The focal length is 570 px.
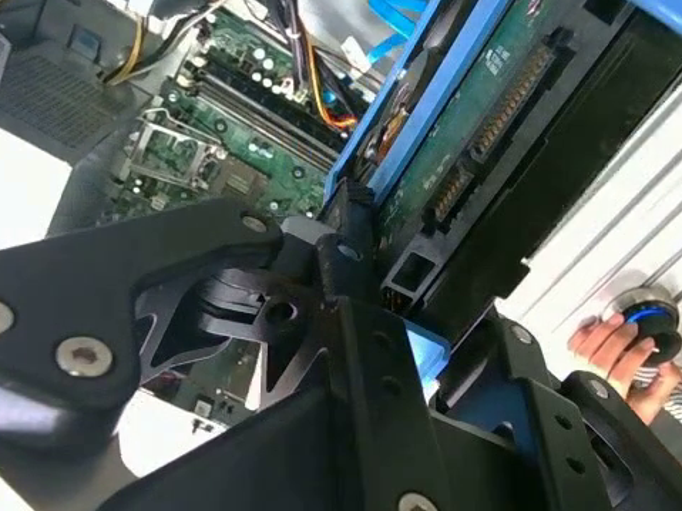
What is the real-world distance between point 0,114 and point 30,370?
34.4 centimetres

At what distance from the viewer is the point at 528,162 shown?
0.365 feet

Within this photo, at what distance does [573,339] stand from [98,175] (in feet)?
1.576

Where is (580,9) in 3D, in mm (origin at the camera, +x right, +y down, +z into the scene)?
(43, -44, 100)

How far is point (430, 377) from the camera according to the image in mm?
132

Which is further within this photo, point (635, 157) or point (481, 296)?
point (635, 157)

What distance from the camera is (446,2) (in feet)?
0.585

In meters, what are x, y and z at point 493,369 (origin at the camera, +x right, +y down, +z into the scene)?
(0.032, 0.024, 0.118)

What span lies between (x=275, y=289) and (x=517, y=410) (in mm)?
51

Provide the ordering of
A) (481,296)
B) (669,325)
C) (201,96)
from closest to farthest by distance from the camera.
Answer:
(481,296), (201,96), (669,325)

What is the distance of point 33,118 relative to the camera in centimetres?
36.5

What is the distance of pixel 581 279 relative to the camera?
21.88 inches

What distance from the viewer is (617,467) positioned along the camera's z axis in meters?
0.105

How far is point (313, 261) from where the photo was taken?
0.398 feet

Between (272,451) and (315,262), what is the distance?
5.3 cm

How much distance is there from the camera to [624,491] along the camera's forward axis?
10.2 cm

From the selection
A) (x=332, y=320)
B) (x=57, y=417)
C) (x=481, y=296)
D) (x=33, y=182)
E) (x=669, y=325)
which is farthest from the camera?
(x=669, y=325)

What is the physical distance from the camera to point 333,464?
0.244 feet

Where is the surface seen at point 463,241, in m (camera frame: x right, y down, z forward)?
(0.026, -0.003, 0.121)

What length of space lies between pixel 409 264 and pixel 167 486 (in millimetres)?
78

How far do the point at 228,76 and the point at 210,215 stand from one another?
0.365m

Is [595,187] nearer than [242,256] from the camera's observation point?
No

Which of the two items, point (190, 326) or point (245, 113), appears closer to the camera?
point (190, 326)
